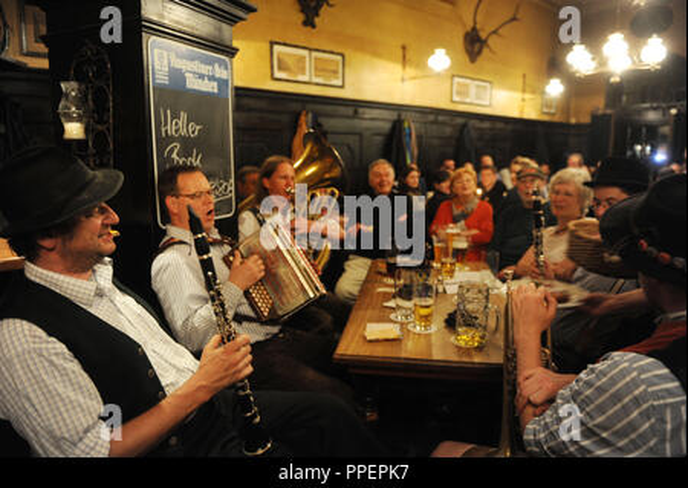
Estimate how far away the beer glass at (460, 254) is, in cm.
309.4
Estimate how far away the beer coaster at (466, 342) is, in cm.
181.8
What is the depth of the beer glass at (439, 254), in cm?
283.7
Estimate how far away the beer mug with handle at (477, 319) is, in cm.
181.5
